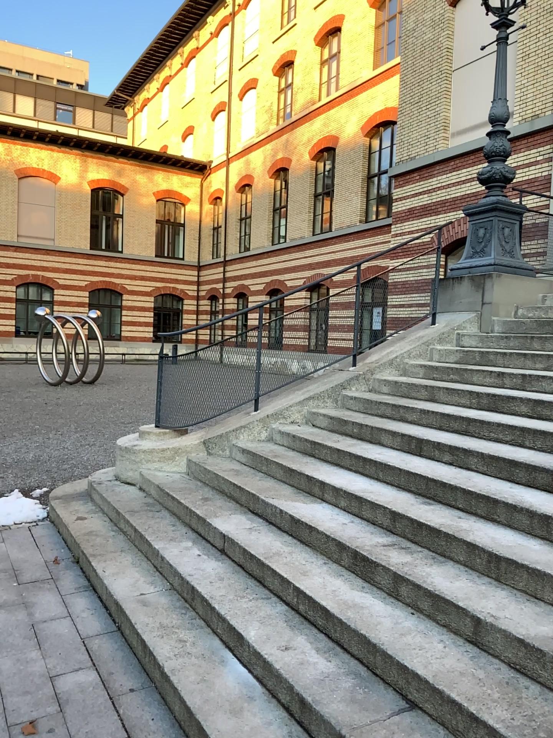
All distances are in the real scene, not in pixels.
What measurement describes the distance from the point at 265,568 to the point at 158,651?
0.71 m

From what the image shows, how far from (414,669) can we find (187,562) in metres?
1.68

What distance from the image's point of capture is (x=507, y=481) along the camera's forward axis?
133 inches

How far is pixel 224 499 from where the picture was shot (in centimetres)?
445

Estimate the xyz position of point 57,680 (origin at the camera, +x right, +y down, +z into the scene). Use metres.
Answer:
(-1.03, 1.50, 2.88)

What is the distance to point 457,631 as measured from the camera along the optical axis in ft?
8.18

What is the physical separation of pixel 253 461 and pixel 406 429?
1.24 m

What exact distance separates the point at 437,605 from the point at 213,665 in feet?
3.40

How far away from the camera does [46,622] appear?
3.42 metres

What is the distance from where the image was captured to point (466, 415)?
4.29 m

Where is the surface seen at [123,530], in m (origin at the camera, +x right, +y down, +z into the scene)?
(-1.10, 1.23, 4.43)

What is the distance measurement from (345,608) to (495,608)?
0.64 m

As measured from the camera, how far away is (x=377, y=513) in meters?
3.56

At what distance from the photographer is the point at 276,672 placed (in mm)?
2514

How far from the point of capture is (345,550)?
3254 millimetres

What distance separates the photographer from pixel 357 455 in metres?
4.34

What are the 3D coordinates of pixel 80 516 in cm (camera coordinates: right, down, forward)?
(-158, 126, 497)
